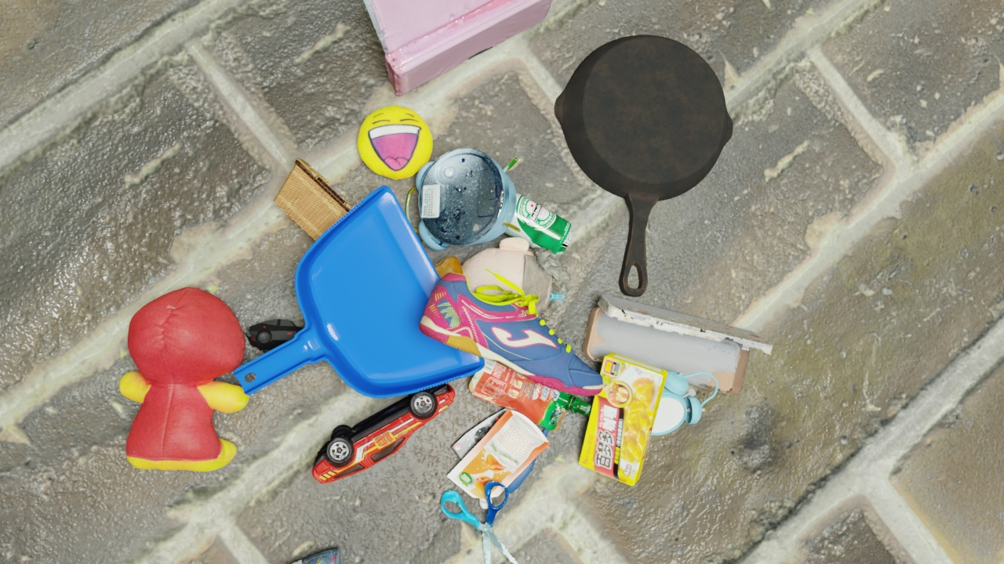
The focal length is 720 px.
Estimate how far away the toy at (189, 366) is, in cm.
83.8
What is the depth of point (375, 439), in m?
0.837
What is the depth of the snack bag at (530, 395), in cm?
90.3
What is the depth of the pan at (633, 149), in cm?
94.5
